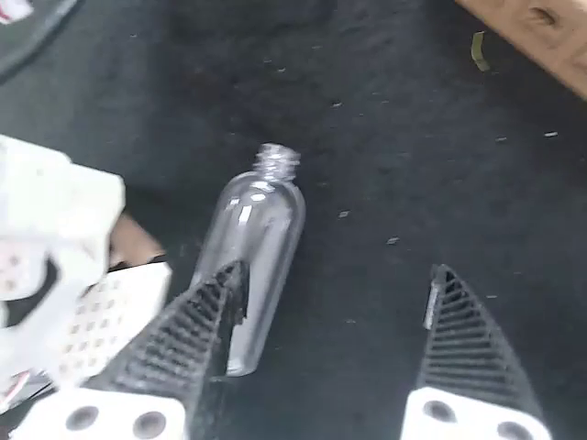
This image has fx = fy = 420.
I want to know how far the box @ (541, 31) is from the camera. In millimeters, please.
Roughly 197 mm.
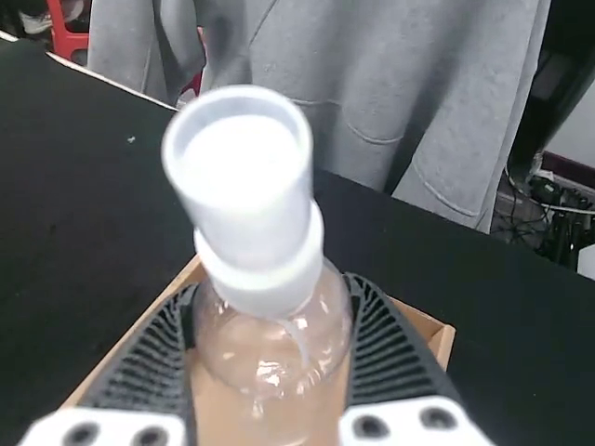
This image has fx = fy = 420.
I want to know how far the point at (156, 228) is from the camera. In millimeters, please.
Roughly 320 mm.
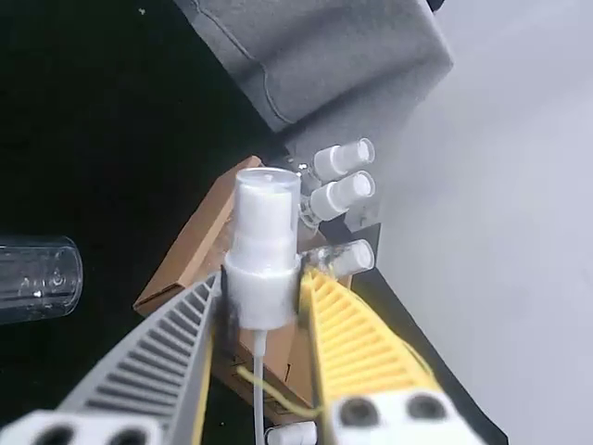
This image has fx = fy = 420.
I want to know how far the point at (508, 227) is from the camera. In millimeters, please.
Roughly 1026 mm.
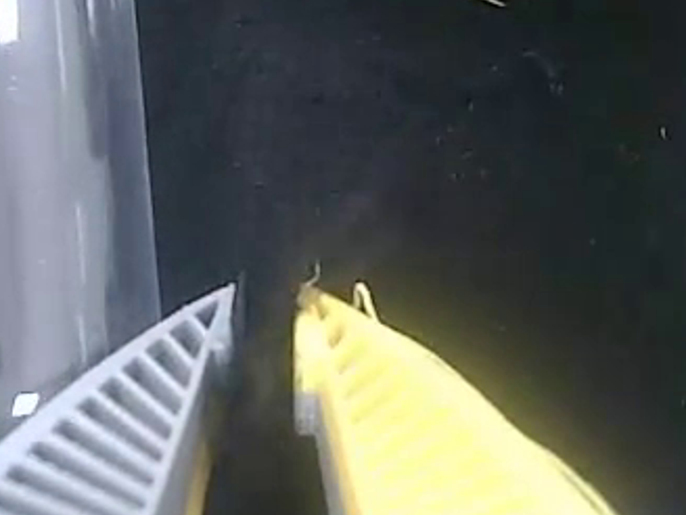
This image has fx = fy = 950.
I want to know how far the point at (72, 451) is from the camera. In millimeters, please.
Roughly 91 mm.
